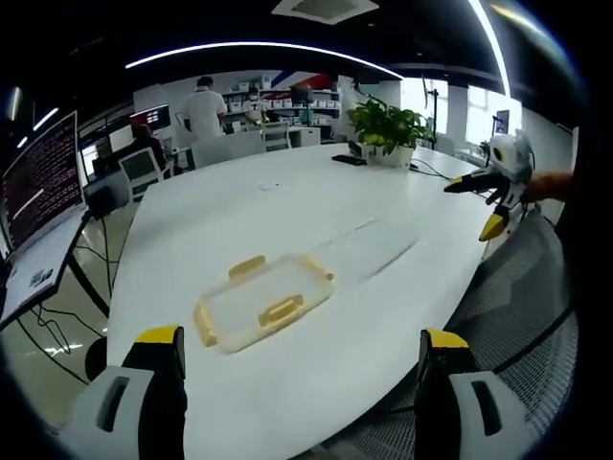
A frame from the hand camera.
In this picture, how far from the camera is the surface at (372, 269) (centimeters)?
about 31.1 centimetres
How far apart are the surface at (169, 258) and the surface at (302, 101) in real space, point to point (centimeters)?
about 474.3 centimetres
Which is more close to camera, the surface at (238, 274) or the surface at (361, 206)?
the surface at (238, 274)
